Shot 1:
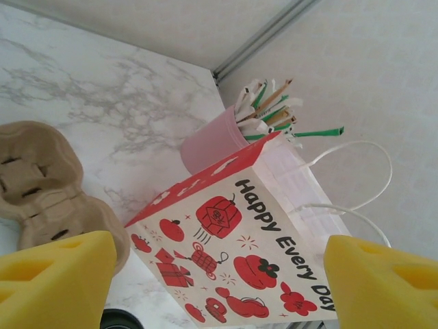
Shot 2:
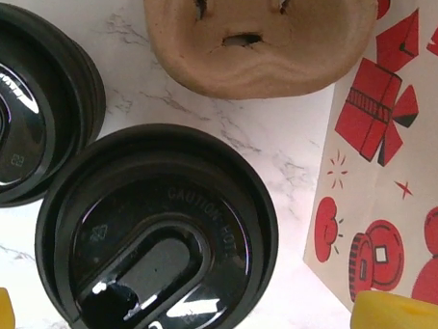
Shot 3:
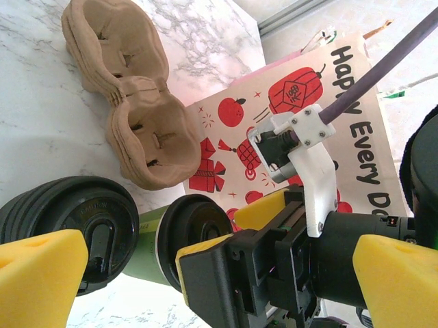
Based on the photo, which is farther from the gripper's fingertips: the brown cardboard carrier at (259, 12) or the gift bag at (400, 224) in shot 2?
The brown cardboard carrier
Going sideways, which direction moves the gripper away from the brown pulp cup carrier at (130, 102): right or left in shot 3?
Right
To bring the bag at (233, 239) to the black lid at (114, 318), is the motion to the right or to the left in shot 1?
Left
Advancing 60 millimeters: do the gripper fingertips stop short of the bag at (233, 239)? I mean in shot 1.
Yes
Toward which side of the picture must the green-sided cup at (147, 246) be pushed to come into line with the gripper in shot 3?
Right
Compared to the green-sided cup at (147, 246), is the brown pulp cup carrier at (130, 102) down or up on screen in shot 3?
Up
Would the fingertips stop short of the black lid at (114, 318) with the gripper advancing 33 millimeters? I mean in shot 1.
Yes
